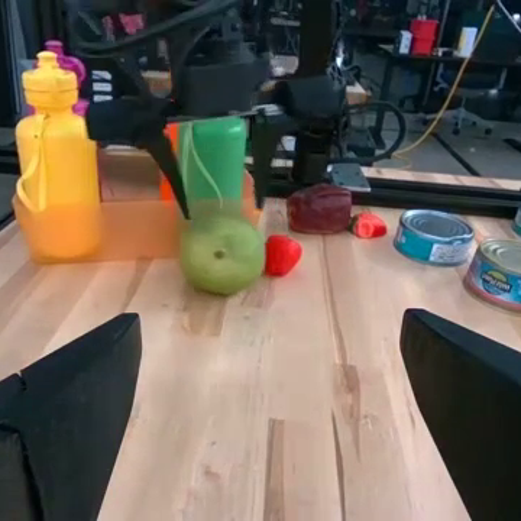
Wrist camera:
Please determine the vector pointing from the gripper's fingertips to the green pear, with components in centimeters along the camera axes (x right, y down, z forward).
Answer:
(-2.5, -2.5, 30.5)
